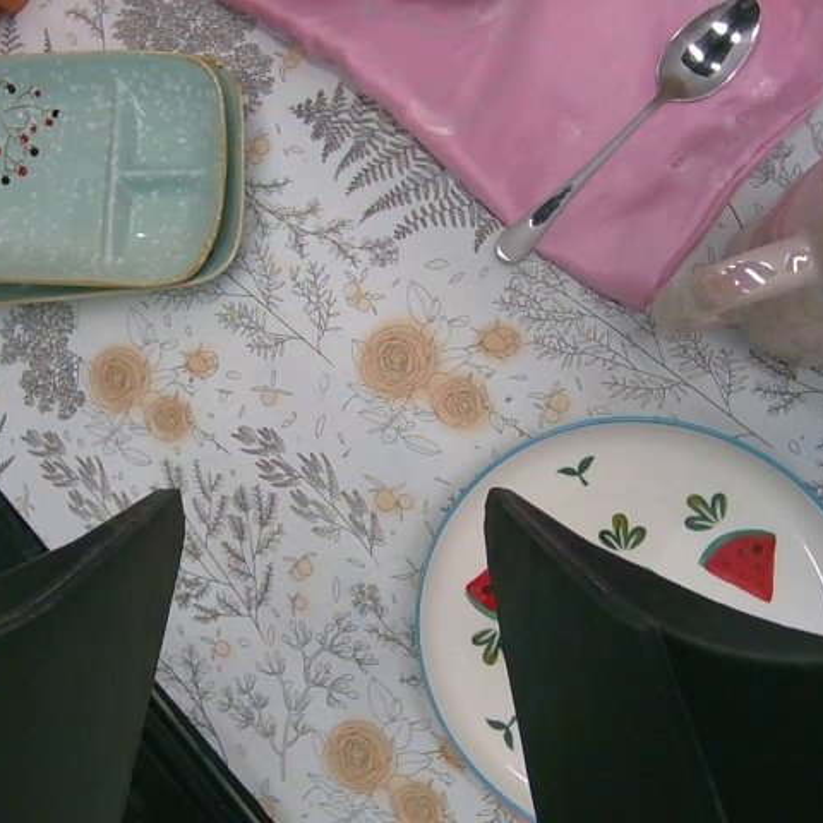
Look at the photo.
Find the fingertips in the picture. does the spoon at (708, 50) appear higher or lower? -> In the picture, the spoon at (708, 50) appears higher than the fingertips.
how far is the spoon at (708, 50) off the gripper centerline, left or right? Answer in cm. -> The horizontal offset in the image from the tool tip to the spoon at (708, 50) is 18.3 centimetres to the right.
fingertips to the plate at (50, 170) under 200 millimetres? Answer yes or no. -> No
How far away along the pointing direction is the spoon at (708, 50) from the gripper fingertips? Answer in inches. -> The spoon at (708, 50) lies ahead of the gripper tips, along the gripper axis, by 10.6 inches.
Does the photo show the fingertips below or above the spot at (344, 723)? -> The fingertips appear above the spot at (344, 723) in the photo.
